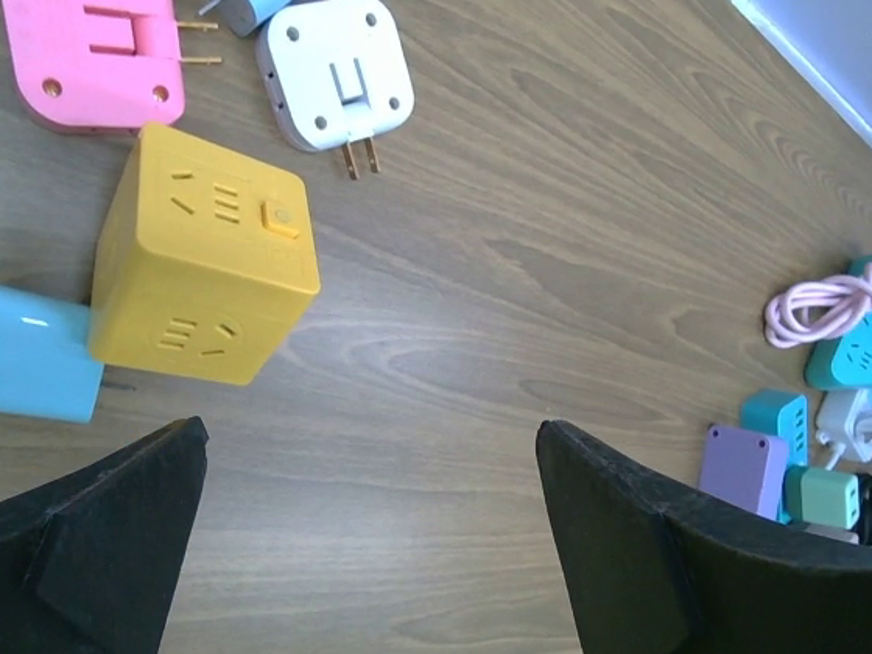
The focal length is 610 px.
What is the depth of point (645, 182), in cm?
40.8
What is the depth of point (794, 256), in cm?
53.4
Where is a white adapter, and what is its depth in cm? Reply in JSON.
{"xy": [341, 73], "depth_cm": 26.2}
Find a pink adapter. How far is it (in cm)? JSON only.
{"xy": [97, 52], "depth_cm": 21.4}
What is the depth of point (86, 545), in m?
0.095
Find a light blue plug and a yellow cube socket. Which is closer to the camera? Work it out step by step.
Light blue plug: pixel (25, 357), depth: about 20.0 cm
Yellow cube socket: pixel (206, 254), depth: about 17.8 cm
Comparison: 17.8 < 20.0
Answer: yellow cube socket
